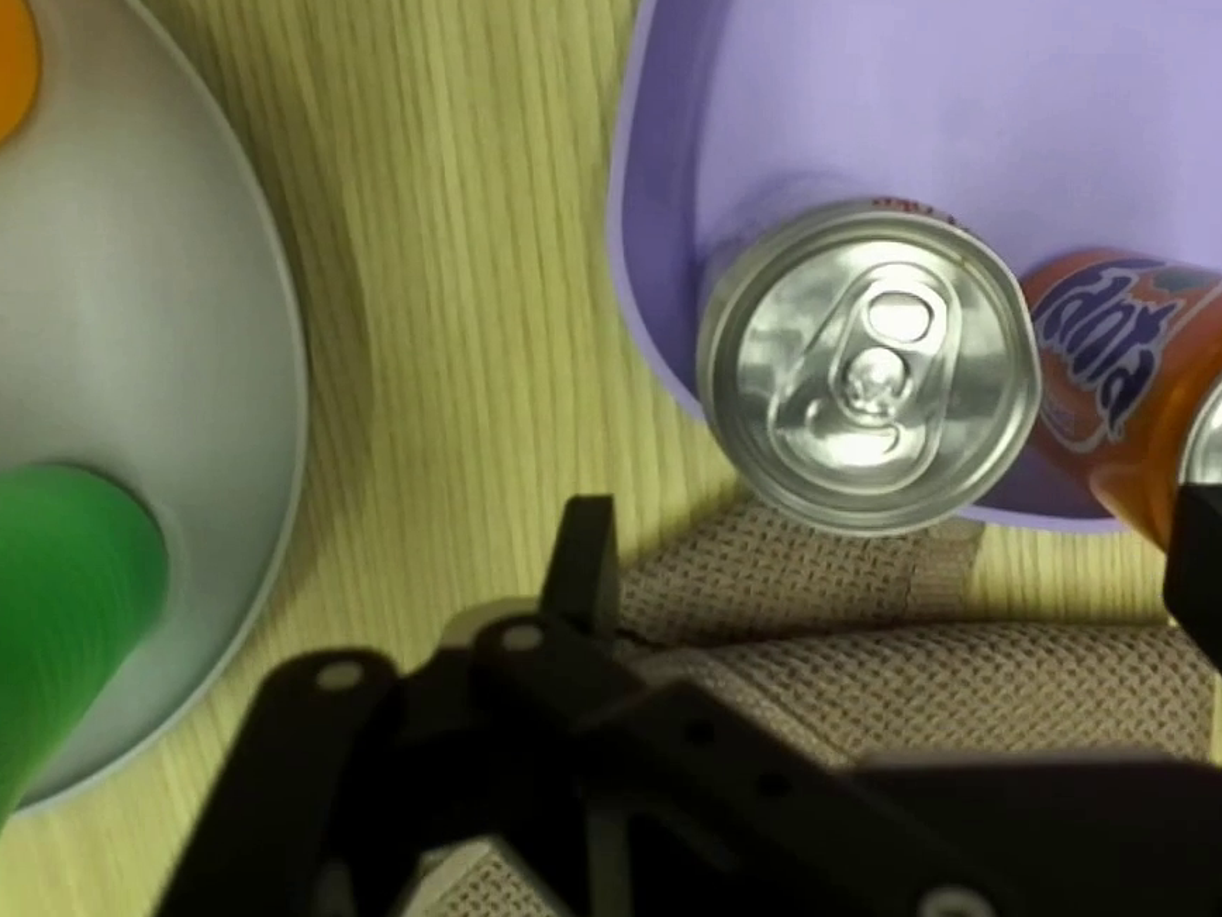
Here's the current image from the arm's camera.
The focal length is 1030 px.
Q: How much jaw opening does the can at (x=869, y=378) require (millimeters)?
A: 56
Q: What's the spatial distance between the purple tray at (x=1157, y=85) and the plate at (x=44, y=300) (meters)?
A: 0.290
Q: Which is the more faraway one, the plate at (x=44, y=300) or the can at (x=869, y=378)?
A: plate
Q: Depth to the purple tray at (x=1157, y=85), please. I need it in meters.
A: 0.265
